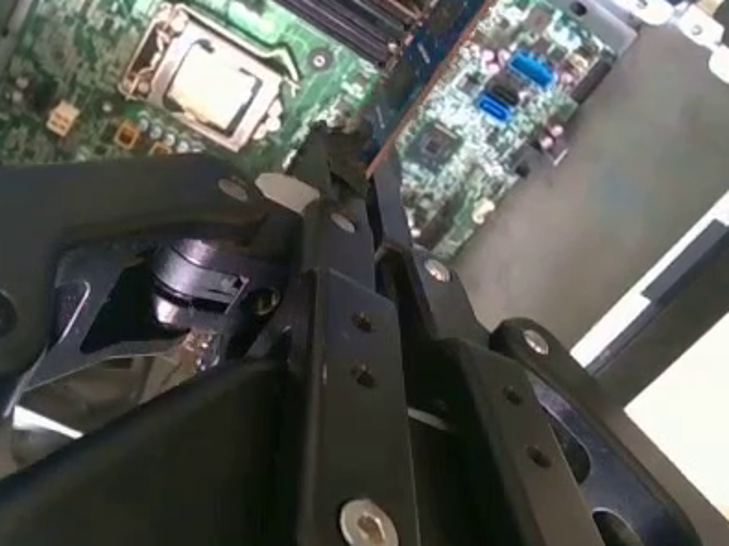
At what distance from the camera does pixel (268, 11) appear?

12.8 inches.

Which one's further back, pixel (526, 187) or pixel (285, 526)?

Looks like pixel (526, 187).

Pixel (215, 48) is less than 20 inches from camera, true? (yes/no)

yes

